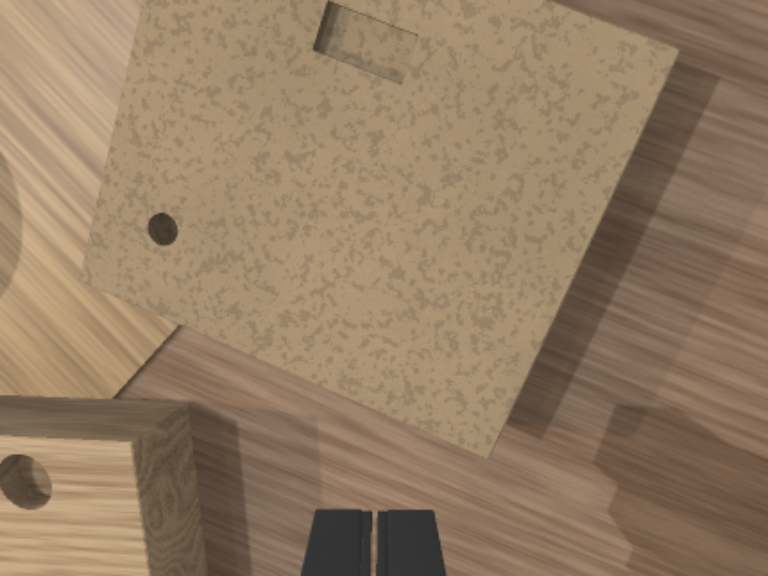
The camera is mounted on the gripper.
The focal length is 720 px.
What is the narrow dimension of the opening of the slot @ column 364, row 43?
~1.3 centimetres

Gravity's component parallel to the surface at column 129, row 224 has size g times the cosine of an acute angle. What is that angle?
~90°

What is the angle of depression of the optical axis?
~73°

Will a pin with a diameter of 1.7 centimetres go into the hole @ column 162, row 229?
No

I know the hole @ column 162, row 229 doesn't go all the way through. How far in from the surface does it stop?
~1.4 centimetres

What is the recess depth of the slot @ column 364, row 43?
~0.5 centimetres

